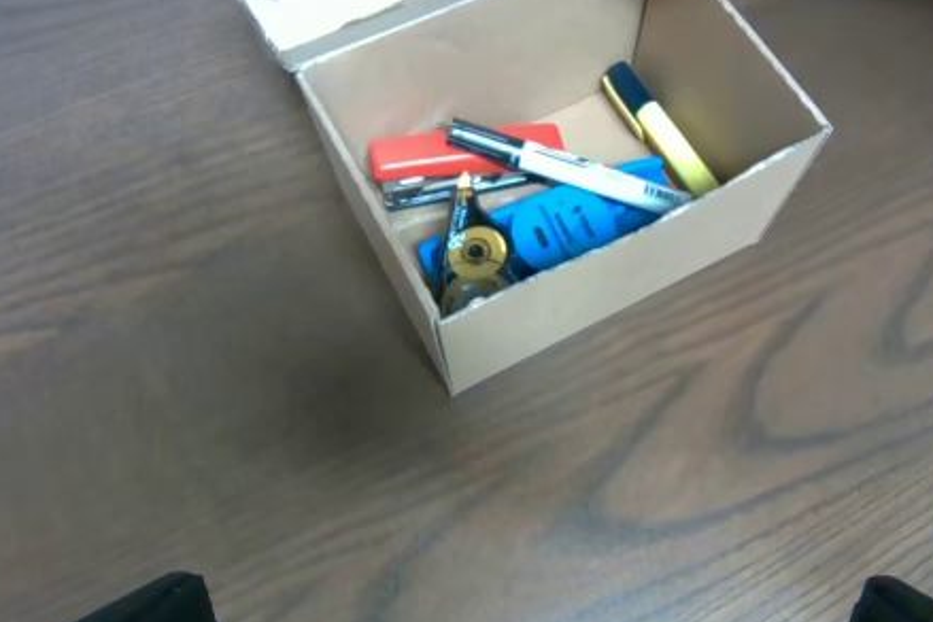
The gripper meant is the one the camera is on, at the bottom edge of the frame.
Work out how the tool tip must move in its own frame to touch the yellow highlighter. Use cm.
=> 6.2 cm to the right / 3.5 cm up / 34.5 cm forward
Alignment to the box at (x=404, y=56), two components please: lateral and vertical. Use cm.
=> 5.6 cm to the left / 6.2 cm up
How far up or down in the gripper frame must the TCP shift to be aligned with the lid, in cm?
=> 8.0 cm up
